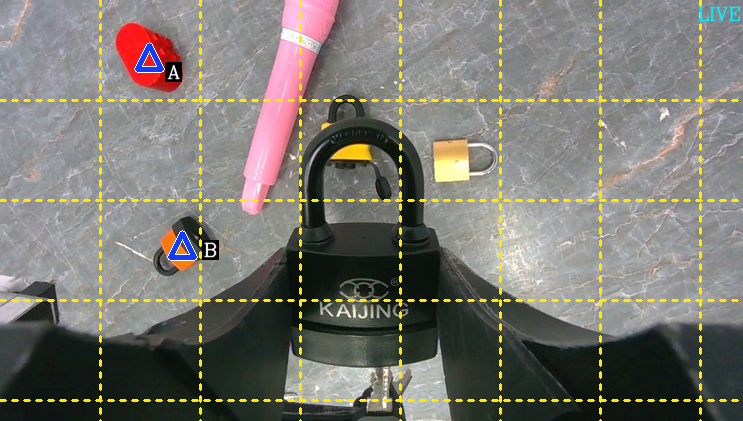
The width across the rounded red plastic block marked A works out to 0.05 m.
